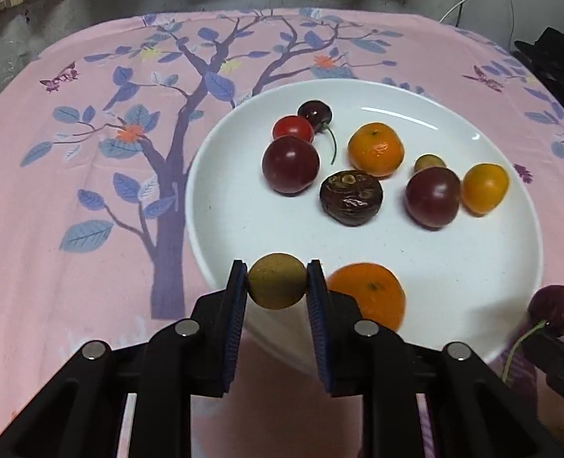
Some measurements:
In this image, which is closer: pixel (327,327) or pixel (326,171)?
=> Pixel (327,327), I think.
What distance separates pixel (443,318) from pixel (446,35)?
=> About 51 centimeters.
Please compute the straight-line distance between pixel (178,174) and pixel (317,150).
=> Looks like 11 centimeters.
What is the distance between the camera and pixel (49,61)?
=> 33 centimeters, roughly.
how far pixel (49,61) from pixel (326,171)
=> I get 46 centimeters.
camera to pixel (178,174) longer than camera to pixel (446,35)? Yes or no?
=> no
